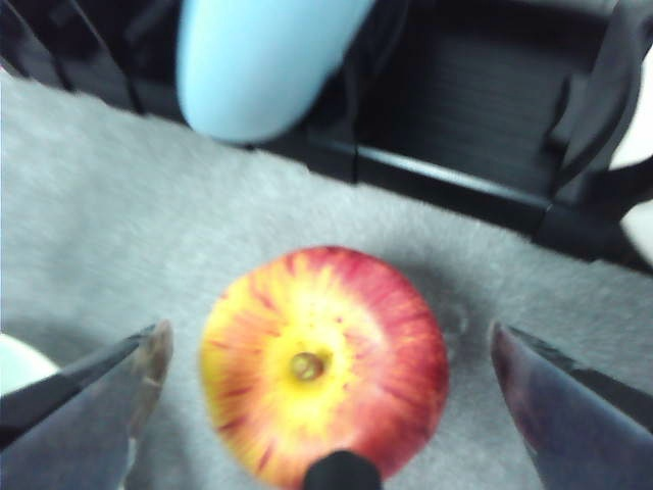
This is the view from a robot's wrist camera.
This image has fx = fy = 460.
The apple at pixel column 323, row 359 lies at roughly 4 in from the camera.
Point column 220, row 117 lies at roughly 5 in from the camera.
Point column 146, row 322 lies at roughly 8 in from the camera.
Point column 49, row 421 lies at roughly 3 in from the camera.
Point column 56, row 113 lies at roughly 10 in from the camera.
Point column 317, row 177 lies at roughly 8 in from the camera.
